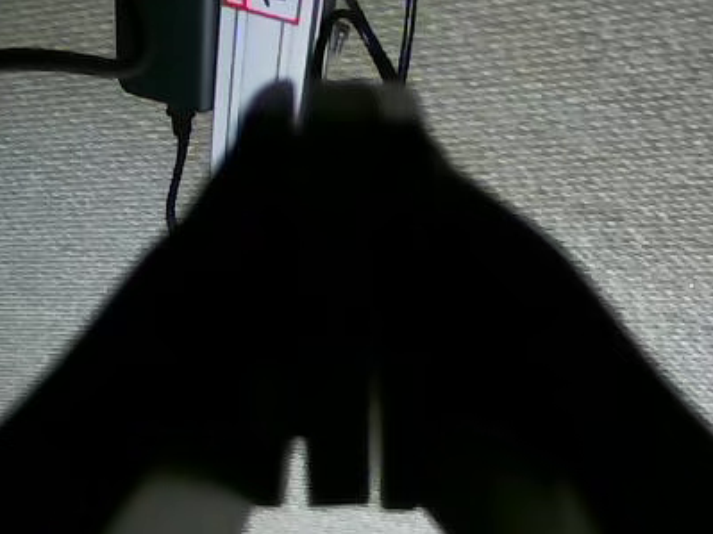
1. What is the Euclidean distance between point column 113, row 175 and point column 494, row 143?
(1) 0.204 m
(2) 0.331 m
(2)
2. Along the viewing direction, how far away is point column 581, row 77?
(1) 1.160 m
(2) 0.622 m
(2)
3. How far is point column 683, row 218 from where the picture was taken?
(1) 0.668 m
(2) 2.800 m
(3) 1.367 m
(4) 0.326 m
(1)
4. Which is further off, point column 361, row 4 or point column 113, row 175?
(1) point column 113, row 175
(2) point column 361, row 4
(1)
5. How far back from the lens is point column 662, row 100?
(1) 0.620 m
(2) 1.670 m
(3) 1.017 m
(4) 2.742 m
(1)
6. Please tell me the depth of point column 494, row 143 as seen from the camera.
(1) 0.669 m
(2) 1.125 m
(1)
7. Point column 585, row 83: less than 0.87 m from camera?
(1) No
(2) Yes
(2)
